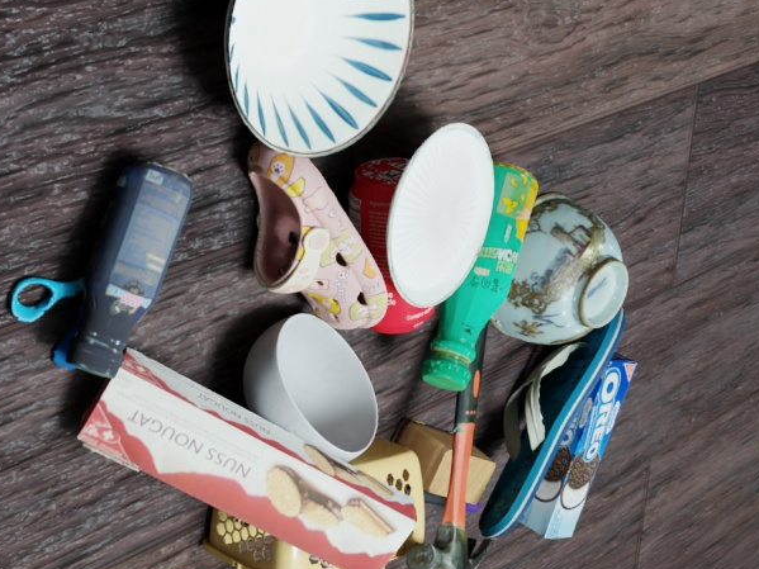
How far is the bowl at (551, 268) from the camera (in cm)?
119.2
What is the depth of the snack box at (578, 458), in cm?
135.4
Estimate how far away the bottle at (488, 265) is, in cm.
107.3
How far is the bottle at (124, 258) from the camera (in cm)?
85.7
